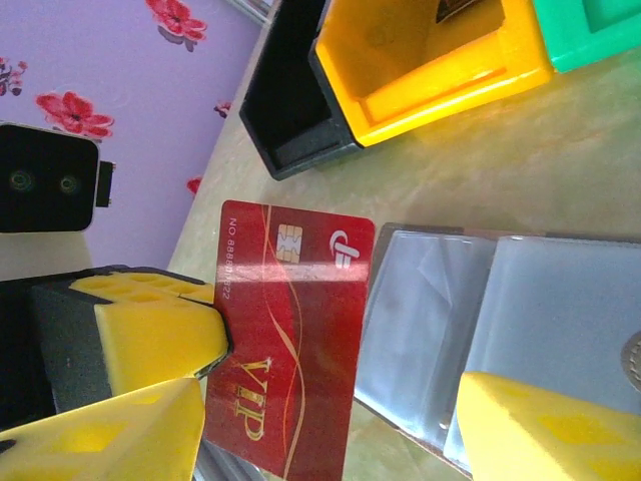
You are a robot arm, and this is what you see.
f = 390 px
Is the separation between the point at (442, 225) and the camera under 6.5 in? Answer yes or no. No
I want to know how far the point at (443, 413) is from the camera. 6.5 in
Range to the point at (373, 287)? 9.0 in
